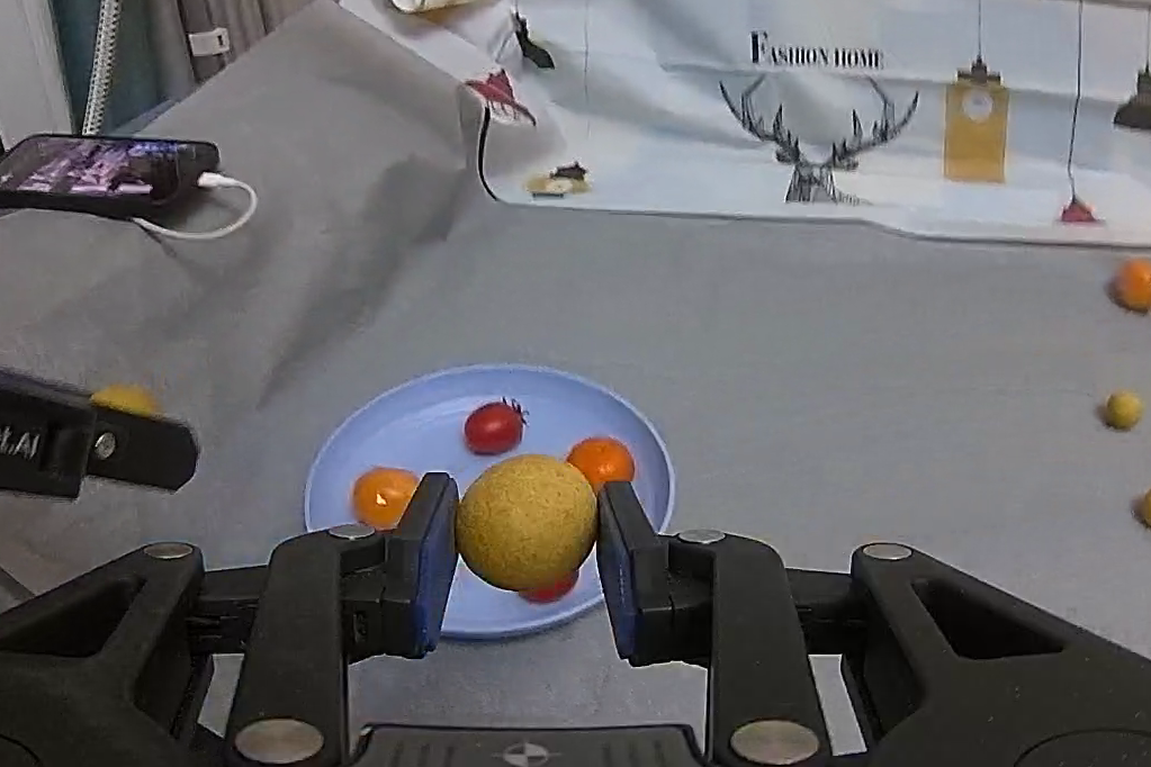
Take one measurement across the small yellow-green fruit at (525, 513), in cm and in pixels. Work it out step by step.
True size ≈ 2.2 cm
Opposite edges: (525, 454), (525, 590)
Size in the image = 590 - 454 = 136 px
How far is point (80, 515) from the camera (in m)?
0.37
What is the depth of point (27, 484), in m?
0.12
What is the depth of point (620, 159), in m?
0.81
